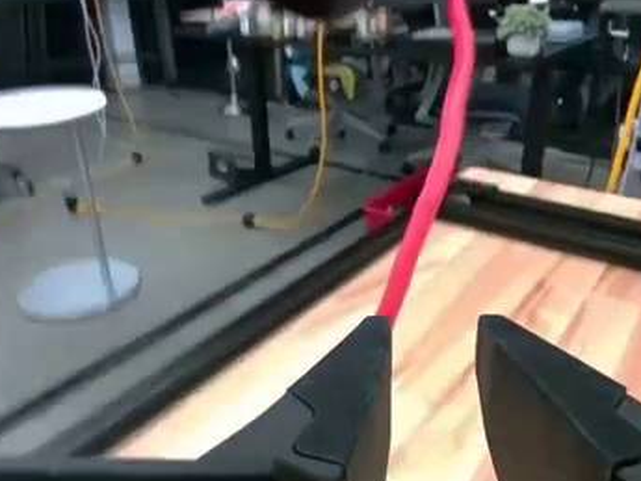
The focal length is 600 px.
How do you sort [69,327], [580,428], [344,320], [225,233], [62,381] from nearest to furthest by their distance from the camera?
[580,428] < [344,320] < [62,381] < [69,327] < [225,233]

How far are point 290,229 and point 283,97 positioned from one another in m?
1.752

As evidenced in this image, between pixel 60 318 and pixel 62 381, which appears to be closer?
pixel 62 381

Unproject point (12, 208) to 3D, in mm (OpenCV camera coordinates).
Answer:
(-1398, -144, 2836)

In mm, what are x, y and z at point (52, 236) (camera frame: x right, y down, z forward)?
(-1093, -15, 2548)

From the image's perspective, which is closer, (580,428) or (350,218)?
(580,428)

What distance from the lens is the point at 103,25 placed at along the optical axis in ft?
13.937

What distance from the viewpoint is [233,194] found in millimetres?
2891

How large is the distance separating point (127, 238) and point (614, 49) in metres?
2.029

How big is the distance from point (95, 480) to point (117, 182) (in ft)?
10.611

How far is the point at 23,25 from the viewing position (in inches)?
154.36

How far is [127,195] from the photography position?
2.935 meters

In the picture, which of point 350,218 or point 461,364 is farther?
point 350,218

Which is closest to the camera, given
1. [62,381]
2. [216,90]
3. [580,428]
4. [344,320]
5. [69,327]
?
[580,428]

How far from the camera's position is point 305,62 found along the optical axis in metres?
3.365

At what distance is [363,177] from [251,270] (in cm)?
102.6

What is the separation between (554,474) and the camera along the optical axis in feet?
0.216

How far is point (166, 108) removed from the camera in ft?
14.519

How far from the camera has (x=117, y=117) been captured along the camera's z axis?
4.233 meters

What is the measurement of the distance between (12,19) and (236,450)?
4.480 metres

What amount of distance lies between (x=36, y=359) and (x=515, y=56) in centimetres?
164.3

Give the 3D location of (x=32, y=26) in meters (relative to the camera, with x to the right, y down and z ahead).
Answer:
(-1.832, -1.366, 3.962)

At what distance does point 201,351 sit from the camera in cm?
43.0
